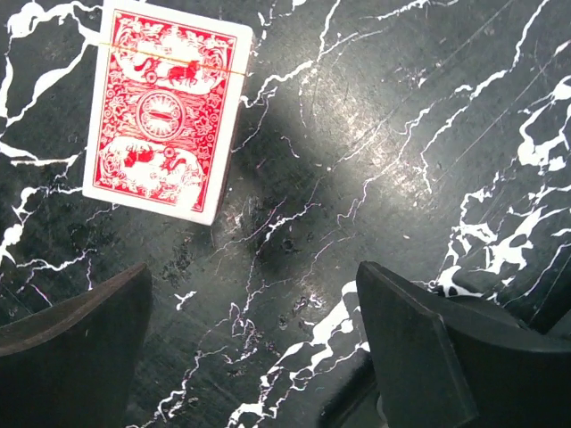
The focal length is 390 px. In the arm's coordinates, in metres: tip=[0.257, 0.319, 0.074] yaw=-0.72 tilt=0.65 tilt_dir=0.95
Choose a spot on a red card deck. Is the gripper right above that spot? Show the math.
Red card deck: pixel (174, 53)
Where the gripper would land: (263, 230)
Offset right in the image: about -0.038 m
Offset up in the image: about 0.084 m
Image right, in the arm's axes = (cos(yaw), sin(yaw)) = (cos(-0.72), sin(-0.72)) = (0.752, -0.659)
Image up, in the arm's axes = (-sin(yaw), cos(yaw)) = (0.659, 0.752)
Move = offset right * image right + offset up * image up = -0.038 * (0.752, -0.659) + 0.084 * (0.659, 0.752) = (0.027, 0.088) m
Goal = tip + move = (0.257, 0.319) + (0.027, 0.088) = (0.284, 0.407) m
Distance to move = sqrt(0.027^2 + 0.088^2) = 0.092 m
Lined up (within 0.02 m)? 0.092 >= 0.02, so no
